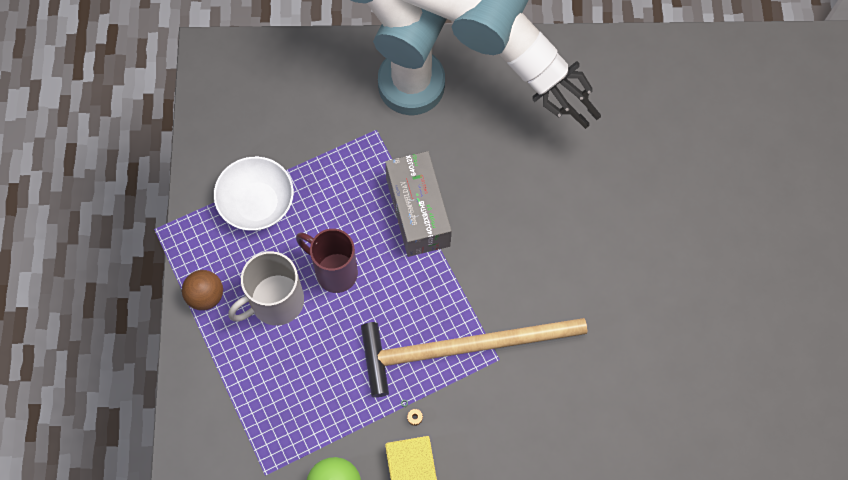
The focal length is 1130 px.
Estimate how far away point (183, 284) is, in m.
1.697
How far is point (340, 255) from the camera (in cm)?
176.2
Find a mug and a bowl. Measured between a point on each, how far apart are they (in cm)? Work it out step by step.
Mug: pixel (270, 286), depth ≈ 174.4 cm
Bowl: pixel (253, 193), depth ≈ 179.5 cm
Gap across the image ≈ 15.0 cm
Depth gap = 179.5 − 174.4 = 5.1 cm
Straight-line distance = √(gap across the image² + depth gap²) = √(15.0² + 5.1²) = 15.8 cm
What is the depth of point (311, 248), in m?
1.651
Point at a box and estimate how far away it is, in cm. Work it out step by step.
Pixel: (418, 204)
Opposite edges: (405, 156), (431, 250)
Size in pixels = √((431 − 405)² + (250 − 156)²) = 98 px
True size ≈ 15.0 cm
Distance from the camera = focal length × true size ÷ size in pixels = 1130 × 15.0 ÷ 98 = 173.0 cm
